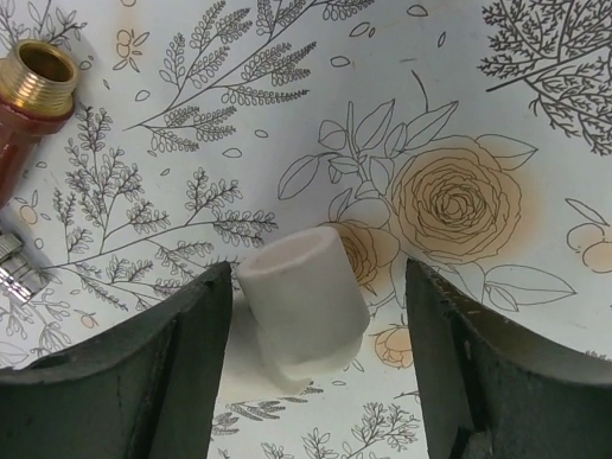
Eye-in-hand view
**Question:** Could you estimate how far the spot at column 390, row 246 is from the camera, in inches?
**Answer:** Estimated at 5.9 in.

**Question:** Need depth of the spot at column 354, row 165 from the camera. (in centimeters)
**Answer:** Its depth is about 14.3 cm.

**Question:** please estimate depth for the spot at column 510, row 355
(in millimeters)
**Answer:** 82 mm or so.

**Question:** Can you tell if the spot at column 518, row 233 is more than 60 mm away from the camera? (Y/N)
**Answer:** Y

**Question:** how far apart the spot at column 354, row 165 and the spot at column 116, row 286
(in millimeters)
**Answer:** It's about 121 mm.

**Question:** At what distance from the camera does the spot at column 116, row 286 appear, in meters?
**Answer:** Estimated at 0.202 m.

